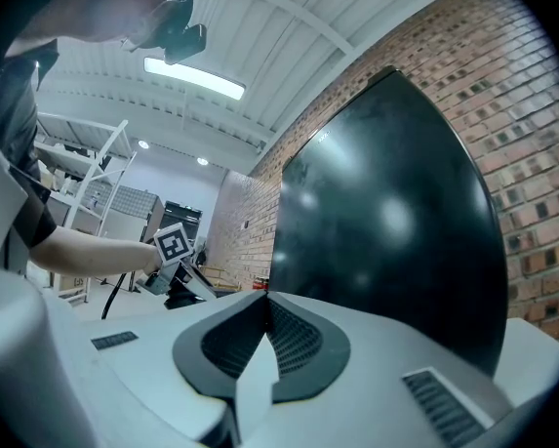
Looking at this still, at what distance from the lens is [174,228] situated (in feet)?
0.852

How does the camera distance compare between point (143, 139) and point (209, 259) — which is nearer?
point (143, 139)

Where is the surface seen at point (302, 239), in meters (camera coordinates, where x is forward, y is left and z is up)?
(0.285, -0.046, -0.031)

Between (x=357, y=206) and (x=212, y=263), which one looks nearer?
(x=357, y=206)

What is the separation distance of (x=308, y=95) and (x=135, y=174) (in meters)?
5.437

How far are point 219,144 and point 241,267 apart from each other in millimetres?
1915

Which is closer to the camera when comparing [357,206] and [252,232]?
[357,206]

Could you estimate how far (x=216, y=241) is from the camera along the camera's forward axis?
3.606 metres

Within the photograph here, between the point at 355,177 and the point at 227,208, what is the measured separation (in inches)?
134.58

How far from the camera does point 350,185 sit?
0.688 feet

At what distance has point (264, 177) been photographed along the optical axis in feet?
5.838

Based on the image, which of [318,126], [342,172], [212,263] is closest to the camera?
[342,172]

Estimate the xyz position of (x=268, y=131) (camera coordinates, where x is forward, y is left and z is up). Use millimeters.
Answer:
(2067, 154, 1456)

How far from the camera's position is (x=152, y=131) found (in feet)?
5.299

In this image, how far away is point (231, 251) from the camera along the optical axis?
7.009 ft

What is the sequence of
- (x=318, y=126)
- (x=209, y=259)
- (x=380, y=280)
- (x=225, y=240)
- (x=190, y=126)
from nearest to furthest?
(x=380, y=280) → (x=318, y=126) → (x=190, y=126) → (x=225, y=240) → (x=209, y=259)

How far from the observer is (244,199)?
2.307 metres

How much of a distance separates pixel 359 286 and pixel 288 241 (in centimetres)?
19.1

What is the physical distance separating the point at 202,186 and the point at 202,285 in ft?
17.260

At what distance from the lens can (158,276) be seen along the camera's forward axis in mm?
240

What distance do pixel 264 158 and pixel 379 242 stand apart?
2.102m

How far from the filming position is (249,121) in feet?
6.272

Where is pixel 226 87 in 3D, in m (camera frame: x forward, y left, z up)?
(1.116, 0.524, 1.410)
